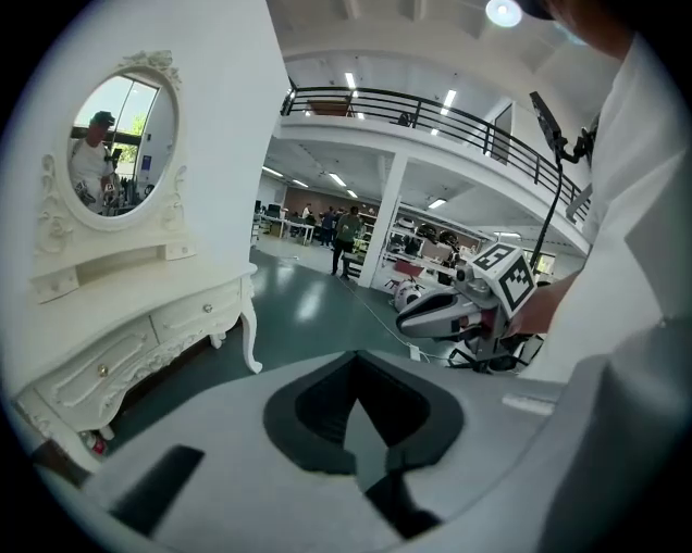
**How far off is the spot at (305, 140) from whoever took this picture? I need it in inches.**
104.5 in

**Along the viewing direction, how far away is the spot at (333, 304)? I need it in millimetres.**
2289 mm

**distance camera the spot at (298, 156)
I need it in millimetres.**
3790 mm

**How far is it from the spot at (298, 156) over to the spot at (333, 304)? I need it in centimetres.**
410.1 cm

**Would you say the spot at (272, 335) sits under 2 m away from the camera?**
yes

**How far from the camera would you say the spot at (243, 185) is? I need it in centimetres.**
96.3 cm

